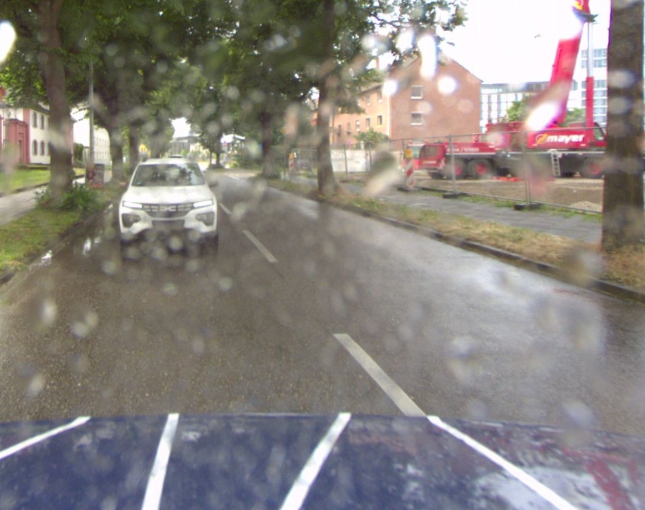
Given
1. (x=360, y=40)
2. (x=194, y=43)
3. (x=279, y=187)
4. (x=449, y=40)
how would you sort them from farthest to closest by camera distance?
1. (x=194, y=43)
2. (x=279, y=187)
3. (x=360, y=40)
4. (x=449, y=40)

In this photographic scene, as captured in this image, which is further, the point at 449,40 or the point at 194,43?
the point at 194,43

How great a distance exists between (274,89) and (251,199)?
10.7 meters

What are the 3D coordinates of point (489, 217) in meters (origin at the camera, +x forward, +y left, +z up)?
(13.93, -3.81, 1.00)

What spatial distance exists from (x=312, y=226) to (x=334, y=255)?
3345 millimetres

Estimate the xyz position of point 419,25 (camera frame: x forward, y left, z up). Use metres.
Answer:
(18.71, -3.41, 8.14)

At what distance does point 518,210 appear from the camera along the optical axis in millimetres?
14615

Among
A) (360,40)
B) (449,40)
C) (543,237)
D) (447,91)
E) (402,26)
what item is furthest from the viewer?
(447,91)

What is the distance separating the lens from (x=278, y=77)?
2695 cm

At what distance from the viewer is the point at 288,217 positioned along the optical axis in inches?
536

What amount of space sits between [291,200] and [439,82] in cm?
4194

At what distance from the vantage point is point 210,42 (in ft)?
104

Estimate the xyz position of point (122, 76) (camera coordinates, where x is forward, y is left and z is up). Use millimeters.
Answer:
(20288, 8581, 7724)

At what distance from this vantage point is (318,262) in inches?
329

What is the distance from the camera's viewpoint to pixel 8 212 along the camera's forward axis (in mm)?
11799

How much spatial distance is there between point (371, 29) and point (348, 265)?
14780 millimetres

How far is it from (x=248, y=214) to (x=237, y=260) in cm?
627

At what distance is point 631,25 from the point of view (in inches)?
276

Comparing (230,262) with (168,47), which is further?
(168,47)

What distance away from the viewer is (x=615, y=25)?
7.06 meters

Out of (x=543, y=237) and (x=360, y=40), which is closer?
(x=543, y=237)

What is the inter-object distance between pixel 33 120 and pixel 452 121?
143 ft

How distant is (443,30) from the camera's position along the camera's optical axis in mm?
18503
